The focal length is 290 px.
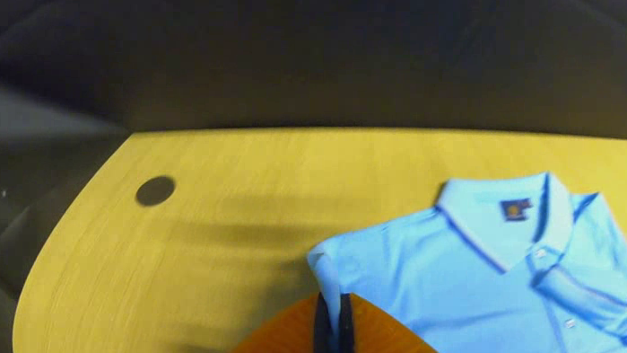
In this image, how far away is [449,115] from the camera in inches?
12.15

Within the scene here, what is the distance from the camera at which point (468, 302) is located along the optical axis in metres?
0.18

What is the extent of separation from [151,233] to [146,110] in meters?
0.18

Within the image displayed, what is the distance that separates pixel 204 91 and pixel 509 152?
376 millimetres

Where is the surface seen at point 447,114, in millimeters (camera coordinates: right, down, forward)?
(155, -82, 308)

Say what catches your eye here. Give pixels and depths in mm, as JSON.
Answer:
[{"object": "light blue polo shirt", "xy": [464, 288], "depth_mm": 192}, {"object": "wooden table", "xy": [168, 270], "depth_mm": 217}]

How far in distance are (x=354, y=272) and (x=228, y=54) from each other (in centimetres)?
25.1

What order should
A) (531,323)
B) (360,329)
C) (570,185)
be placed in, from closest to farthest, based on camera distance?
(360,329)
(531,323)
(570,185)

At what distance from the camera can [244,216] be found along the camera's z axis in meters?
0.26

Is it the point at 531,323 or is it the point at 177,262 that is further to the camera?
the point at 177,262

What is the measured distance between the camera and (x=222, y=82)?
28.5 cm

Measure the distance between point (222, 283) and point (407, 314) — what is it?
144 mm

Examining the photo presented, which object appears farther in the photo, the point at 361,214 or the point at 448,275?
the point at 361,214

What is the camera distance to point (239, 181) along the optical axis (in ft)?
0.95

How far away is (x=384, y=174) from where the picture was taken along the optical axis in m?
0.29

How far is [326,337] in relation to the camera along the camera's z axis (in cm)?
9.6

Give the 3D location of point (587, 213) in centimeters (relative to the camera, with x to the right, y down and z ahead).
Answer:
(31.6, 5.3, 22.0)

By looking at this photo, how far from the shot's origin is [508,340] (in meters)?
0.14
